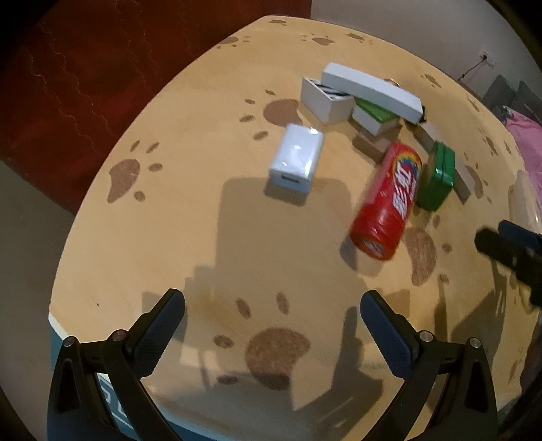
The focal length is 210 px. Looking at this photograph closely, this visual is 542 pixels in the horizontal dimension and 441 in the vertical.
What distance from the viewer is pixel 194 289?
124mm

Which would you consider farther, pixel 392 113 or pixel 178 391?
pixel 392 113

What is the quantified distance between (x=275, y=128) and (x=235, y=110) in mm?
44

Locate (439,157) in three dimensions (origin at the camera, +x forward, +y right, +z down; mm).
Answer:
(118, 132, -57)

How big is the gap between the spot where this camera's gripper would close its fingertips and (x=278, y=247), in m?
0.03

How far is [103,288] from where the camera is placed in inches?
4.68

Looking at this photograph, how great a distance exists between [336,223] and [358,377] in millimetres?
112

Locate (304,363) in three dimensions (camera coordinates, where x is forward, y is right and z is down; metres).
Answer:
(0.113, 0.021, 0.084)

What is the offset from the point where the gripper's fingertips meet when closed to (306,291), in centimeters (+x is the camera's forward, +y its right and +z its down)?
(-0.4, 2.2, 0.4)

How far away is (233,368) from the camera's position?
11.0 cm

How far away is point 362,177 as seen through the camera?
152 mm

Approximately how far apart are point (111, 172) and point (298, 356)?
0.709 feet

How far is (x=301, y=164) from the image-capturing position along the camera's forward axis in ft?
0.43

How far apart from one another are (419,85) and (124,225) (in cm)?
42.9

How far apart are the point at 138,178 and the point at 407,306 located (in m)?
0.23

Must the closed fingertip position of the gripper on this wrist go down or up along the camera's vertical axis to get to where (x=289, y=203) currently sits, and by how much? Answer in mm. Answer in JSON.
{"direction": "up", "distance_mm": 53}

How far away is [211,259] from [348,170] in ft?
0.40

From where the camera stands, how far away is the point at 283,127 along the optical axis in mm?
163

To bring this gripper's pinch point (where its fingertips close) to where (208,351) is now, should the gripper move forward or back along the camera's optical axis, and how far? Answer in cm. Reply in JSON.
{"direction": "back", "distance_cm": 1.8}

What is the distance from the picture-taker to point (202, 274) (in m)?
0.13

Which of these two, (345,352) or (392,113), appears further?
(392,113)

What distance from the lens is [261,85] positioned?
0.18 metres

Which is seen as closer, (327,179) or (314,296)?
(314,296)

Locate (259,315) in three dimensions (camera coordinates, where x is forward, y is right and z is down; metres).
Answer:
(0.121, -0.007, 0.052)

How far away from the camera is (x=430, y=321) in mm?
120
